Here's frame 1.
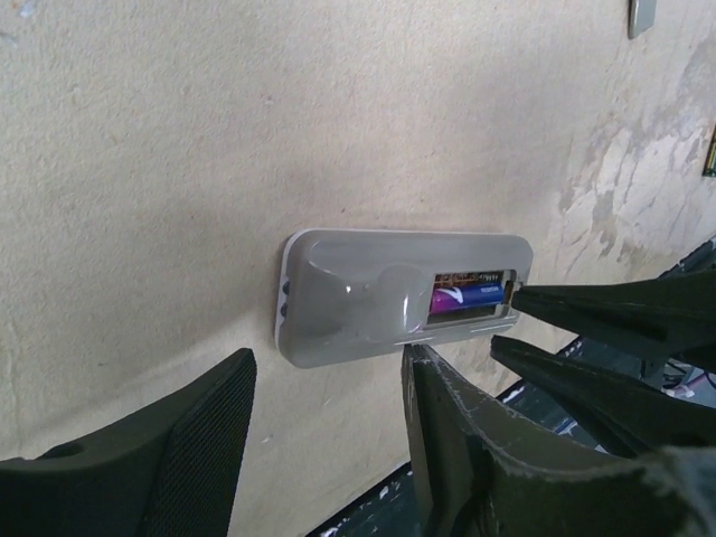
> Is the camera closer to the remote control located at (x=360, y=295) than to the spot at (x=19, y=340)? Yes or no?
no
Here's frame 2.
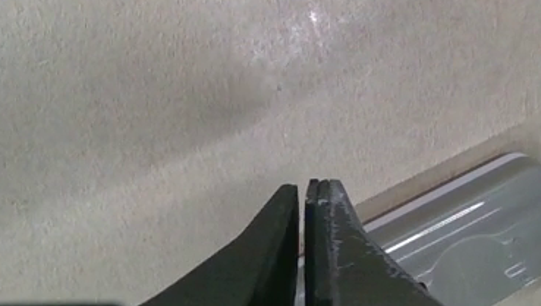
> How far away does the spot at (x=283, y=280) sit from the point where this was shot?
around 0.099 m
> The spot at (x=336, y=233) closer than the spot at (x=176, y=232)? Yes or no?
yes
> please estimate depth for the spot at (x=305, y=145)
around 0.183 m
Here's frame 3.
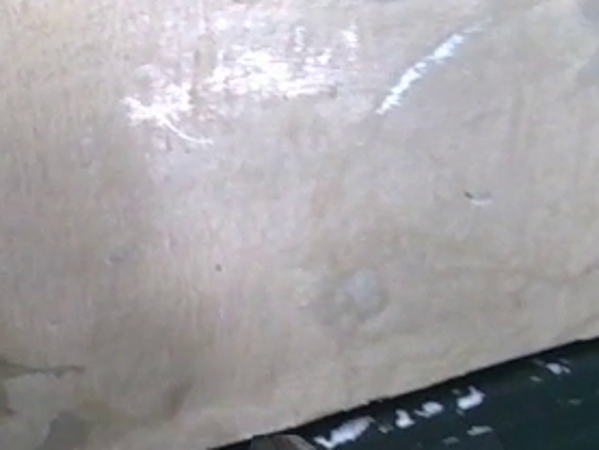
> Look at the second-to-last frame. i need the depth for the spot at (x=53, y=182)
around 0.168 m
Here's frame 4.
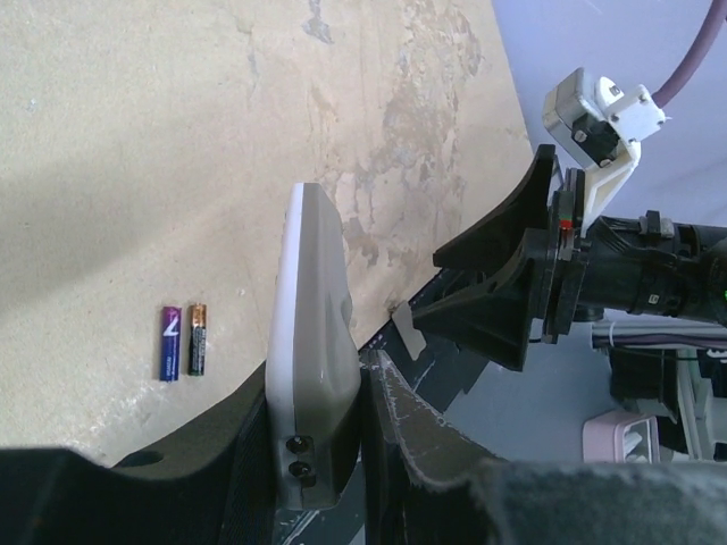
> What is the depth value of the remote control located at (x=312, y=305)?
around 0.125 m
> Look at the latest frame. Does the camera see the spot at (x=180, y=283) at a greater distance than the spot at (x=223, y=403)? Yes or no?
yes
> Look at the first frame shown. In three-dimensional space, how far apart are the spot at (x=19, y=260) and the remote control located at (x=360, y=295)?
around 0.099 m
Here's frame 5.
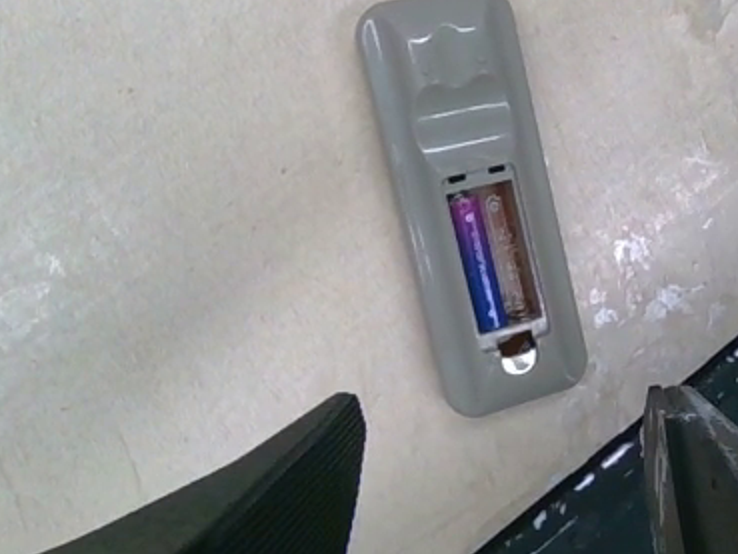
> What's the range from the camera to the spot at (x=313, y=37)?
around 0.273 m
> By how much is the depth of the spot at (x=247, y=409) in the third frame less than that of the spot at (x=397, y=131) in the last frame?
0.091 m
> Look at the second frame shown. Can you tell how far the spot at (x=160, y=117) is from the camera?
around 0.167 m
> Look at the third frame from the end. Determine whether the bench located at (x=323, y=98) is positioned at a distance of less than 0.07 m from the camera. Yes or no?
no
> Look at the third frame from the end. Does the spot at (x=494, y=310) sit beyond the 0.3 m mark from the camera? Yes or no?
no
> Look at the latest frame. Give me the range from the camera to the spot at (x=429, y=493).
around 0.295 m
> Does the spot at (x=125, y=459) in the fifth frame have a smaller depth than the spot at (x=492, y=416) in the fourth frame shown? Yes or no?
yes
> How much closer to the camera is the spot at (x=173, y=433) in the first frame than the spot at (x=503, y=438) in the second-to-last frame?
0.477 m
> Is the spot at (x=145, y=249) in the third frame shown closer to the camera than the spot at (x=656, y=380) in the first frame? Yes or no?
yes
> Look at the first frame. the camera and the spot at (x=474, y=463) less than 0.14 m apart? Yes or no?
yes
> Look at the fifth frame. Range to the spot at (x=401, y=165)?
around 0.261 m
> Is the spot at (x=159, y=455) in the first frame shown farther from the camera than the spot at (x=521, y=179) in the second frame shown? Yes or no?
no
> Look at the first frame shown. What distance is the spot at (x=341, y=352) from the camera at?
around 0.173 m
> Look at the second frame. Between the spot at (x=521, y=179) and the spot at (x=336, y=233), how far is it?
around 0.107 m
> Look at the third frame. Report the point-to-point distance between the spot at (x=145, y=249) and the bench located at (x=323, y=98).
around 0.037 m
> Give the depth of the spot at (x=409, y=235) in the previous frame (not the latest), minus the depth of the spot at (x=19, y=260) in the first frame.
0.346 m
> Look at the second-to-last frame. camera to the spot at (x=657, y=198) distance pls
around 0.684 m
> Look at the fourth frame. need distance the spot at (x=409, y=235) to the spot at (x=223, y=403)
around 0.380 m
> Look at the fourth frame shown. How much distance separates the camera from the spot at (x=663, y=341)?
around 0.756 m
